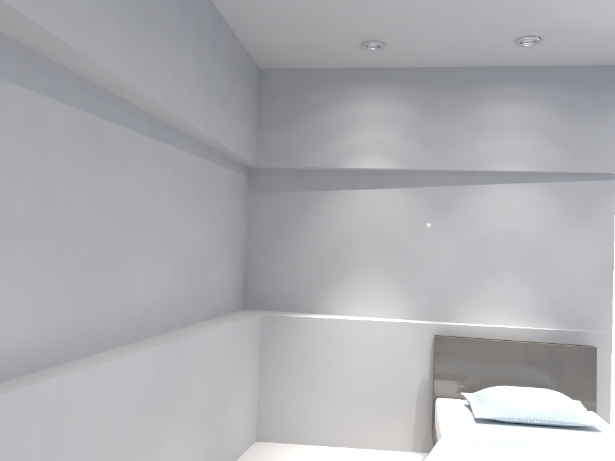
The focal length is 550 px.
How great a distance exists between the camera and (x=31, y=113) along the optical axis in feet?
6.09

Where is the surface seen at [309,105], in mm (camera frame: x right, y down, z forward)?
(12, -944, 4140)

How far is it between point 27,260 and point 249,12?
80.1 inches

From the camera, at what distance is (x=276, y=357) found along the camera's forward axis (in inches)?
155

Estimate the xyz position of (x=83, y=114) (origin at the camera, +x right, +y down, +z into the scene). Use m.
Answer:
(-0.87, -0.45, 2.14)

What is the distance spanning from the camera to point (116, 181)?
7.86 ft

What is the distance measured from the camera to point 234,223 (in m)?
3.98

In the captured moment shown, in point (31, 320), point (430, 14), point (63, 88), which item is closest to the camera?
point (31, 320)

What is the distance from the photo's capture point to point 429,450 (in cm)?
382

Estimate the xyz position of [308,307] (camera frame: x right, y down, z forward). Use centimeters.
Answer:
(1, 59, 417)

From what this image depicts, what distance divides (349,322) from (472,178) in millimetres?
1368

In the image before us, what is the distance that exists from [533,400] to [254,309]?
2.06 metres

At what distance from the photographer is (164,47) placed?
98.8 inches

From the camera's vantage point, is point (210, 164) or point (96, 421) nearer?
point (96, 421)

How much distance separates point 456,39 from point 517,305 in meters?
1.87

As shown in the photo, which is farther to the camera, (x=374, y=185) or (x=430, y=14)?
(x=374, y=185)

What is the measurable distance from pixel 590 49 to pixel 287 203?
2.31 metres

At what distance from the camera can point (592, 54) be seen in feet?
12.0

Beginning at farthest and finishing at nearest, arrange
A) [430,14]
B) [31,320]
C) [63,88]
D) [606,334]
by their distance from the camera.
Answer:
[606,334] → [430,14] → [63,88] → [31,320]

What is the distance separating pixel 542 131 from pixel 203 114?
2.38 meters

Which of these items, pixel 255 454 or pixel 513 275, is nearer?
pixel 255 454

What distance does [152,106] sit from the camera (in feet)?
8.35

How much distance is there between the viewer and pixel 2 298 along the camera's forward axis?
1.75 metres
